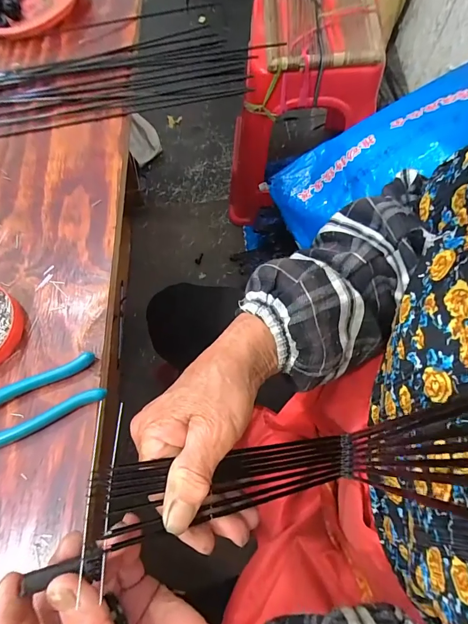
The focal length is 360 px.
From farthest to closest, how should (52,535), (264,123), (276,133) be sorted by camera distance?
(276,133)
(264,123)
(52,535)

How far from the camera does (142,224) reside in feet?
3.973

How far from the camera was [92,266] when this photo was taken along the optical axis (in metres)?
0.327

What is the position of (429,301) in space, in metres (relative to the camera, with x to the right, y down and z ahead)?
(0.115, -0.006, 0.222)

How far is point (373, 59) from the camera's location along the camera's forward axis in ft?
2.559

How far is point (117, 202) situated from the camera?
35.6 cm

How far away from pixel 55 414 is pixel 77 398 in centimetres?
2.1

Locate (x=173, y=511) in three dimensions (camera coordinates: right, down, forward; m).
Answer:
(-0.035, 0.113, 0.200)

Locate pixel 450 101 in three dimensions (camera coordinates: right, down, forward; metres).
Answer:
(0.426, -0.415, 0.755)

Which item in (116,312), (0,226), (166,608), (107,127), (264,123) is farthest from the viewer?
(116,312)

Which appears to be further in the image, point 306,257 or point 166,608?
point 306,257

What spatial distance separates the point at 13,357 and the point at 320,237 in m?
0.286

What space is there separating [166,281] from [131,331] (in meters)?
0.200

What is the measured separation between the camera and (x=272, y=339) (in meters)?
0.261

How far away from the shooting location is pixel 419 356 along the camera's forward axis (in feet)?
0.734

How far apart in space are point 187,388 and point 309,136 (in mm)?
1438

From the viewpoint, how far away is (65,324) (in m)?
0.304

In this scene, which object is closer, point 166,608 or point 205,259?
point 166,608

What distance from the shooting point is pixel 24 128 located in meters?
0.390

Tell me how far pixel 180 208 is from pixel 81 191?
3.154ft

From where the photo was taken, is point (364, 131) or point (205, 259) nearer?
point (364, 131)

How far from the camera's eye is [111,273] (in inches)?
12.88

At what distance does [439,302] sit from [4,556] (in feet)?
1.098
